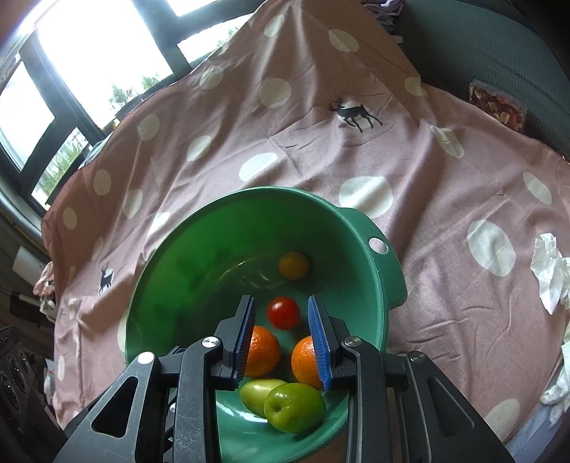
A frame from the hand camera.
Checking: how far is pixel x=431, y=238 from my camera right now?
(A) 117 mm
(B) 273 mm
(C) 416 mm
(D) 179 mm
(D)
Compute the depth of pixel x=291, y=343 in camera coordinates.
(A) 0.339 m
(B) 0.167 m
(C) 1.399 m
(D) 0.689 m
(B)
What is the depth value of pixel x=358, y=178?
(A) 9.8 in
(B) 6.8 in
(A)
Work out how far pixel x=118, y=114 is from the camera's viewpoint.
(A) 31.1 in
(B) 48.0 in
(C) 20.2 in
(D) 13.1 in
(A)
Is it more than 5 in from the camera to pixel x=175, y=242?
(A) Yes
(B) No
(A)
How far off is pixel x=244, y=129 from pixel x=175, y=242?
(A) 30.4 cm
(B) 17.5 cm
(A)
